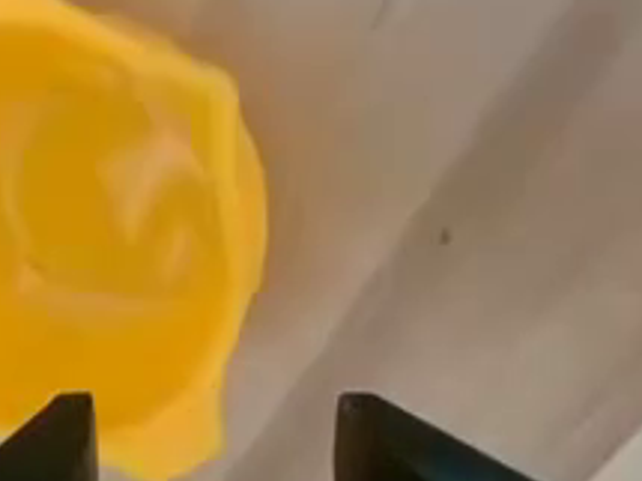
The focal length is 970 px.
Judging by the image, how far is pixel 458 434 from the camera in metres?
0.161

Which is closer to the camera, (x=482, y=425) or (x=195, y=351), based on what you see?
(x=195, y=351)

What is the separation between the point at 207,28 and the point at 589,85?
0.182ft

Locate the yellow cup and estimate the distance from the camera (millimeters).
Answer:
(55, 243), 149 millimeters

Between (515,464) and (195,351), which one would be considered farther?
(515,464)

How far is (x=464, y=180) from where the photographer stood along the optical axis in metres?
0.149

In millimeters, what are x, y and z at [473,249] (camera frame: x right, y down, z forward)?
(22, 1, 152)

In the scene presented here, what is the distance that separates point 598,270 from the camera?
0.489 ft

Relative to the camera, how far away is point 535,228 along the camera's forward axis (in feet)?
0.489

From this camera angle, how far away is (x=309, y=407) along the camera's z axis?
0.165 metres

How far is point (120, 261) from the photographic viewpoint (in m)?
0.149

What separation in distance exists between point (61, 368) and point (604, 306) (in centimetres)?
8.0

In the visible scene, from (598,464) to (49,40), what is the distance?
10.3 centimetres

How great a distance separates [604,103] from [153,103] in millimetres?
62

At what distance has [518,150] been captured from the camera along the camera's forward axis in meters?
0.147

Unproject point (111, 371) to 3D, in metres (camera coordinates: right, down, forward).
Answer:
(-0.031, 0.020, 0.142)

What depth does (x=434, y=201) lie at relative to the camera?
15.1 cm
